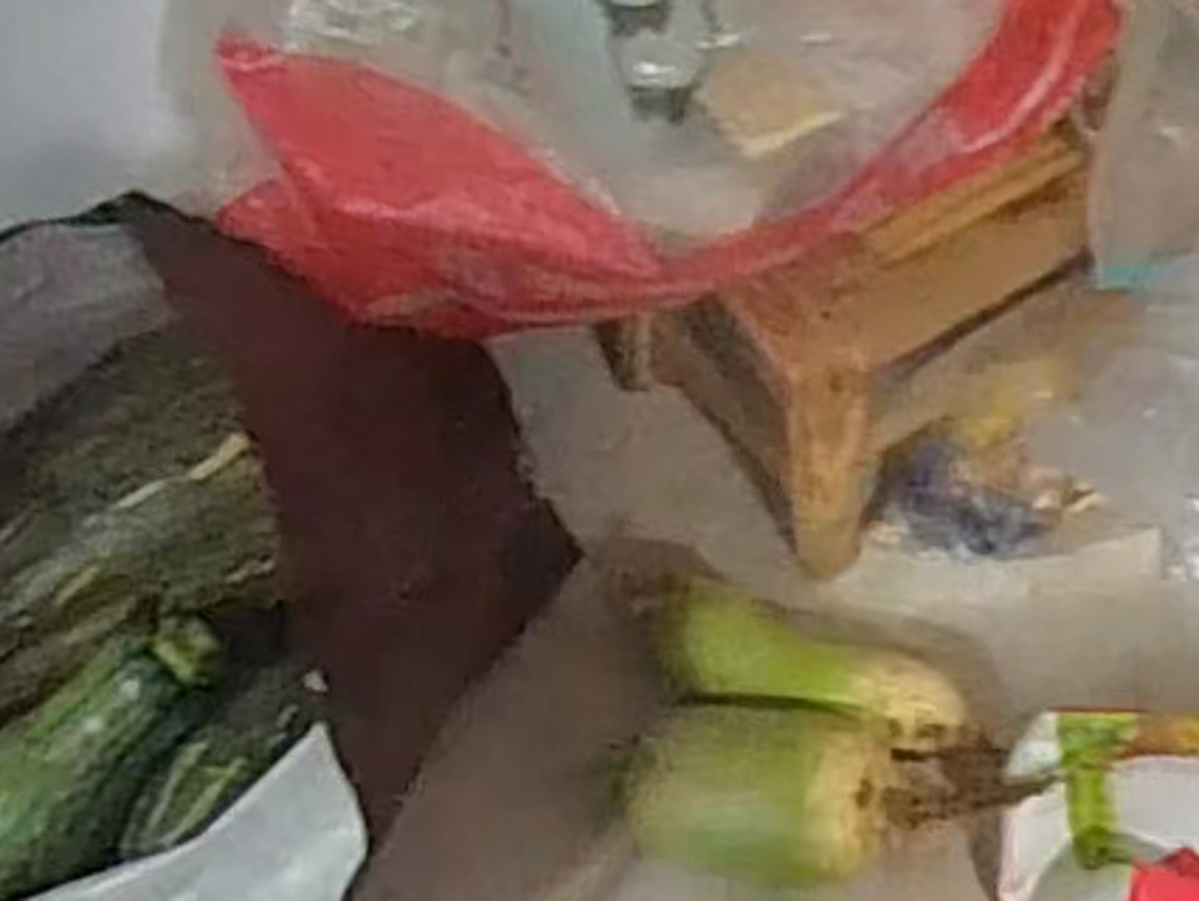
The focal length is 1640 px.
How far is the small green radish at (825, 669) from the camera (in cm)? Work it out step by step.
Edge pixels: (649, 623), (968, 703)
Physical size ≈ 17.4 cm
Apparent size = √((968 - 649)² + (703 - 623)²) = 329 px
Depth = focal length × physical size / apparent size = 1640 × 17.4 / 329 = 86.7 cm
